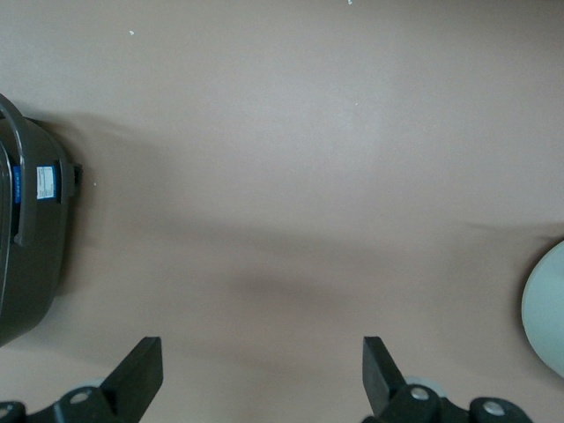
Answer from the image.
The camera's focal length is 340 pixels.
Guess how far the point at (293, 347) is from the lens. 22.7 in
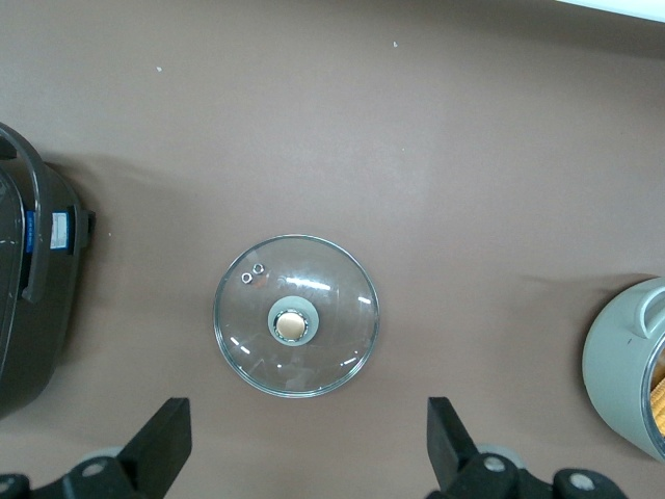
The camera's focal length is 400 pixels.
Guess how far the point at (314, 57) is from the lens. 22.4 in
